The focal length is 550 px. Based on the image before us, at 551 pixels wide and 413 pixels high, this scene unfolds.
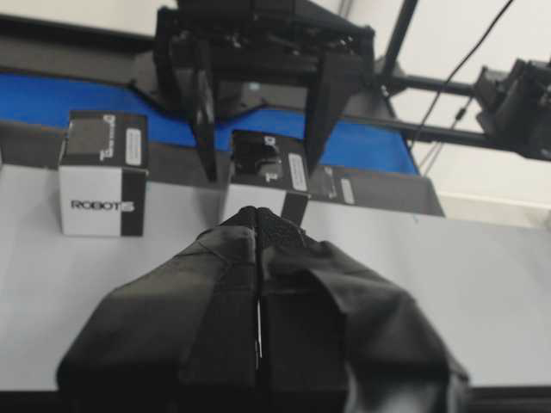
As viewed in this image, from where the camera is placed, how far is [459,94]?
3.366 feet

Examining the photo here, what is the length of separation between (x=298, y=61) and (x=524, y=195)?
2045 millimetres

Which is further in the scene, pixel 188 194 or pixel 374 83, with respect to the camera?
pixel 374 83

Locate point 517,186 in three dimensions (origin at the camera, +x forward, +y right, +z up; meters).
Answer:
(2.075, 0.962, 0.065)

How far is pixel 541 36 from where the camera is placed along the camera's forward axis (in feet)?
5.57

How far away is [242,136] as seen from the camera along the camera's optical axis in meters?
0.36

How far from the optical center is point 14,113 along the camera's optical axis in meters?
0.68

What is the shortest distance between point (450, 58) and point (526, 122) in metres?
0.92

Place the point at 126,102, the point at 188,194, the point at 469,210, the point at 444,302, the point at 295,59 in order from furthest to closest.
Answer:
the point at 469,210 > the point at 126,102 > the point at 188,194 > the point at 444,302 > the point at 295,59

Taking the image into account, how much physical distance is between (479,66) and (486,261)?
1.52 m

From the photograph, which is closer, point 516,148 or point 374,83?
point 516,148

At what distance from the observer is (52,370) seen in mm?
270

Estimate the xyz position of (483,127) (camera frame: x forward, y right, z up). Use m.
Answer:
(0.904, 0.362, 0.125)

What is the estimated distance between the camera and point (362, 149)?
31.12 inches

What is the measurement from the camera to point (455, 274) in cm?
37.8

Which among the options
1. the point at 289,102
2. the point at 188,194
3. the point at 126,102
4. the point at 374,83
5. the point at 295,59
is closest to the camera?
the point at 295,59

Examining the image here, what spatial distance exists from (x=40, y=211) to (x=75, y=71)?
19.76 inches

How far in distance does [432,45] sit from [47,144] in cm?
140.1

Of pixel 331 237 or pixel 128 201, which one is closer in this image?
pixel 128 201

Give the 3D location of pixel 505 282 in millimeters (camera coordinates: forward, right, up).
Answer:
(382, 169, -55)

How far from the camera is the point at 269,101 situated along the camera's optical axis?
839 millimetres

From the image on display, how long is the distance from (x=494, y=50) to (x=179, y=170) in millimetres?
1455

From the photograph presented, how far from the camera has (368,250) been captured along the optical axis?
1.254 feet
